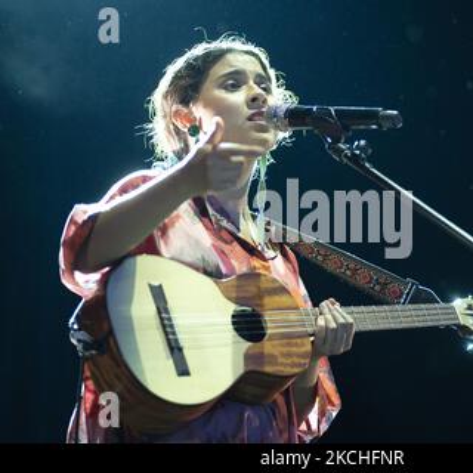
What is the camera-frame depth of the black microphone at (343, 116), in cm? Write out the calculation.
Opposite edges: (267, 116), (401, 116)
Real size parallel to the image plane ≈ 25.1 cm
Size in pixels = 401 - 267 = 134 px
Focal length ≈ 2700 px
Distance from the camera = focal length * real size / size in pixels = 2700 * 25.1 / 134 = 505.7 cm
